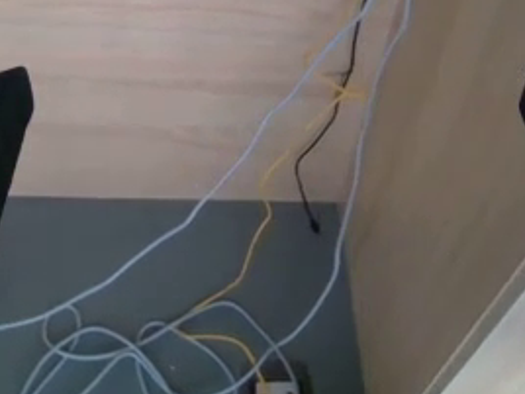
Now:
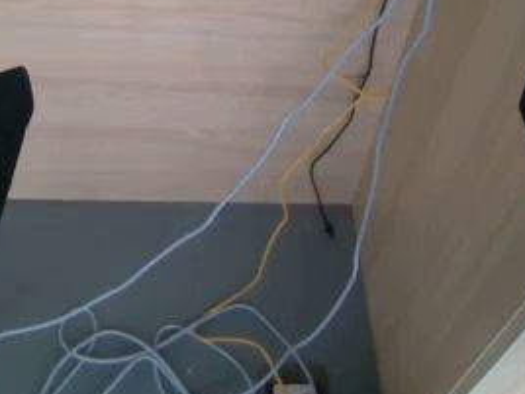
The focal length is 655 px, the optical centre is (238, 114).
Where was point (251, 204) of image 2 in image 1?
[233, 202]
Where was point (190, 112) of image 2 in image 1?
[174, 109]
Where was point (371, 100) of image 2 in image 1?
[352, 98]
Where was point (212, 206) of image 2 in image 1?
[194, 203]
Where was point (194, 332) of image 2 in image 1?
[178, 329]
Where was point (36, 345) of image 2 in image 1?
[19, 342]
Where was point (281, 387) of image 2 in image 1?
[263, 384]
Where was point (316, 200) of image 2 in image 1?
[301, 198]
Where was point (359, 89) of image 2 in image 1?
[341, 86]
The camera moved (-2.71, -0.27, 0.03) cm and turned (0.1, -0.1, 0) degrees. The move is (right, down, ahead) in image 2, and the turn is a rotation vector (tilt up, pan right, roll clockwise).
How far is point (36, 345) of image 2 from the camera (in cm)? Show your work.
In image 1: (19, 342)
Lens distortion: small
With the camera's turn undone = (19, 342) rotated by (-0.1, 0.1, 0) degrees = (20, 343)
Shift in x = 20 - 36 = -16 px
Pixels from centre = 20 - 238 = -218 px
Depth = (focal length * move right - pixels from centre * move ahead) / shift = (655 * (-2.71) - (-218) * 0.03) / (-16) = (-1775.05 - (-6.54)) / (-16) = -1768.51 / (-16) = 110.5 cm
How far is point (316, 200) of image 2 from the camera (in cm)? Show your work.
In image 1: (301, 198)
Lens distortion: small
With the camera's turn undone = (301, 198) rotated by (-0.1, 0.1, 0) degrees = (302, 199)
Shift in x = 302 - 316 = -14 px
Pixels from centre = 302 - 238 = 64 px
Depth = (focal length * move right - pixels from centre * move ahead) / shift = (655 * (-2.71) - 64 * 0.03) / (-14) = (-1775.05 - 1.92) / (-14) = -1776.97 / (-14) = 126.9 cm
